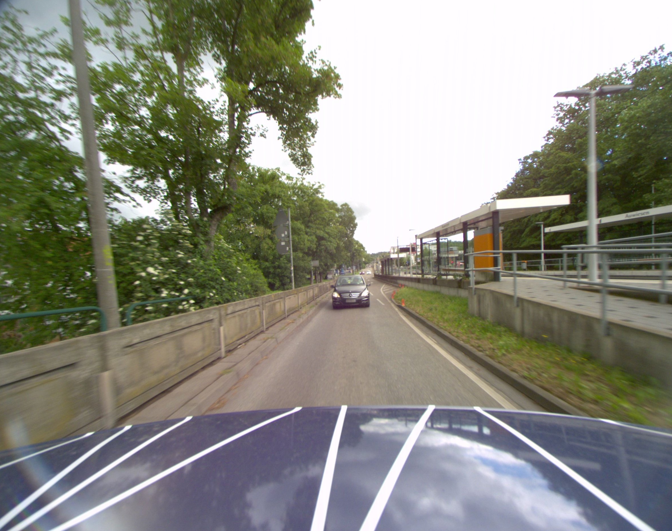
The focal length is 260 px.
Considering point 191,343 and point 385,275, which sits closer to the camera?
point 191,343

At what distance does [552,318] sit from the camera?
4070 millimetres

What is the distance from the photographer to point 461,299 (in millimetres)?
11347

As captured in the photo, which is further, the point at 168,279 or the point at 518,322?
the point at 168,279

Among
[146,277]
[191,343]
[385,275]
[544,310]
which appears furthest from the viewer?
[385,275]

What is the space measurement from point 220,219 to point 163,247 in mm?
2117

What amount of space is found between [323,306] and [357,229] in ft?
99.2

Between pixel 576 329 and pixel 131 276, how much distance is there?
9932mm

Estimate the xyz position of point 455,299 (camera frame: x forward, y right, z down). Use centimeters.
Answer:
(1206, 570, 161)

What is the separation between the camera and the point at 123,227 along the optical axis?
8.93 metres

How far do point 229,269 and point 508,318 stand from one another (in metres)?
8.77

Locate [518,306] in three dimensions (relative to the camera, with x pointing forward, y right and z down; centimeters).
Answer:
(486, 354, 79)

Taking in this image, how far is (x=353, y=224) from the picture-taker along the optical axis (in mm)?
42137

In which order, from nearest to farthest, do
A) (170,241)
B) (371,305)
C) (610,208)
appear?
(170,241) < (371,305) < (610,208)

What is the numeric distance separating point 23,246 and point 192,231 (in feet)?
12.5

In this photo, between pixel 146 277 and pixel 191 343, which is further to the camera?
pixel 146 277

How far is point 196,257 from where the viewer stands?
9193 millimetres

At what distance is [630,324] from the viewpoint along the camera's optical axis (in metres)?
3.58

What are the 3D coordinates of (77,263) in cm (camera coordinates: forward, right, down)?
(780, -750, -4)

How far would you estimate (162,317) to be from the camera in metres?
7.78

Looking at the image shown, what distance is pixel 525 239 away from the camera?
34699mm

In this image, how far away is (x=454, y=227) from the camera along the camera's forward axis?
1170cm

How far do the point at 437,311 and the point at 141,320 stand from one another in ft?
31.8
